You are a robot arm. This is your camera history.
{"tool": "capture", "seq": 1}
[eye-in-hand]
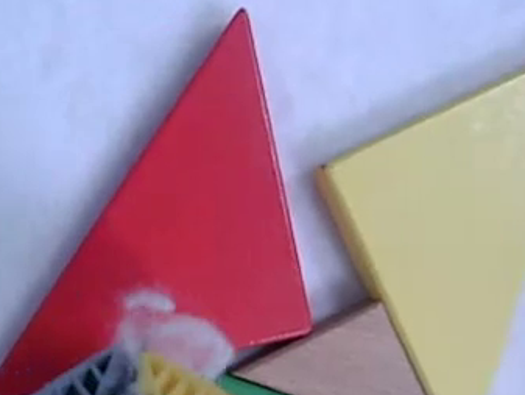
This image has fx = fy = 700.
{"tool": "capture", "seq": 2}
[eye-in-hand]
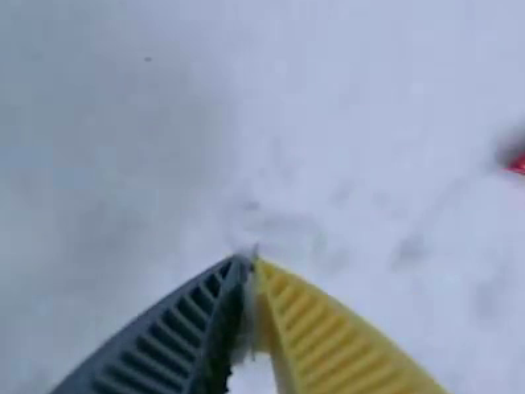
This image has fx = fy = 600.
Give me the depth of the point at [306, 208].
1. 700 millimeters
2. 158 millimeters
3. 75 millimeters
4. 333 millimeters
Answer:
2. 158 millimeters
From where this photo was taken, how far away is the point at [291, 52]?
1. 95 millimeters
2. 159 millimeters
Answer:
2. 159 millimeters
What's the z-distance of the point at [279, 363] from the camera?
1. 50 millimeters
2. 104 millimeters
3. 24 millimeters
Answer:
2. 104 millimeters
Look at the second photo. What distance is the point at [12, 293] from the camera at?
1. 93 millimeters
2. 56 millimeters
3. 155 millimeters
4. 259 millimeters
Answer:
3. 155 millimeters
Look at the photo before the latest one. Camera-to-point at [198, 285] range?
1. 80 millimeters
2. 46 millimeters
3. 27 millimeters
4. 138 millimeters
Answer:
4. 138 millimeters
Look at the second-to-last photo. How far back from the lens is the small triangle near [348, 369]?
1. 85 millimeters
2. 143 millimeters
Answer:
2. 143 millimeters
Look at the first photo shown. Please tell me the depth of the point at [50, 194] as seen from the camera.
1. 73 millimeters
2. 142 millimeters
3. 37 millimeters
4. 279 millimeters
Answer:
2. 142 millimeters
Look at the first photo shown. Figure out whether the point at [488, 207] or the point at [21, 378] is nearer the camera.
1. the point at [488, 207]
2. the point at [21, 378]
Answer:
2. the point at [21, 378]
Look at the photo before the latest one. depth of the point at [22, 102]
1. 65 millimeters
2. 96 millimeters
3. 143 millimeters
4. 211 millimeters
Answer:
3. 143 millimeters
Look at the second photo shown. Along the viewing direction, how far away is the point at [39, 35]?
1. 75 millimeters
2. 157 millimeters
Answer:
2. 157 millimeters
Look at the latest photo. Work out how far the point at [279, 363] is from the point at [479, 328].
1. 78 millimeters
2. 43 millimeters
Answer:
1. 78 millimeters
